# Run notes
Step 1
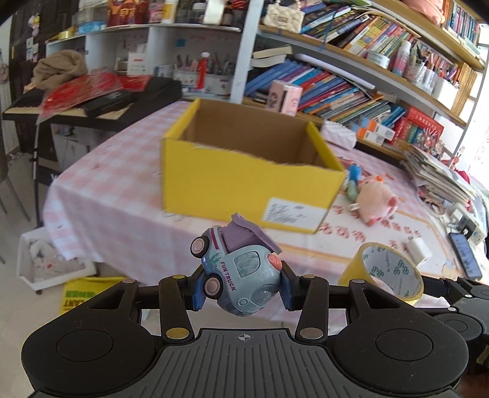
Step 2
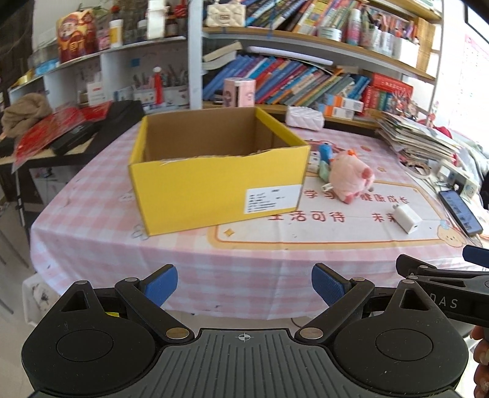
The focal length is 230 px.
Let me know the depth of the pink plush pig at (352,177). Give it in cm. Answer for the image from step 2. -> 37.4 cm
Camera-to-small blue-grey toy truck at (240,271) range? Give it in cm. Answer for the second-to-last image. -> 11.3 cm
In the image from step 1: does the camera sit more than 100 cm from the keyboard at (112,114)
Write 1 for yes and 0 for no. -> 0
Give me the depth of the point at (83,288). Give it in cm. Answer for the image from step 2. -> 7.6 cm
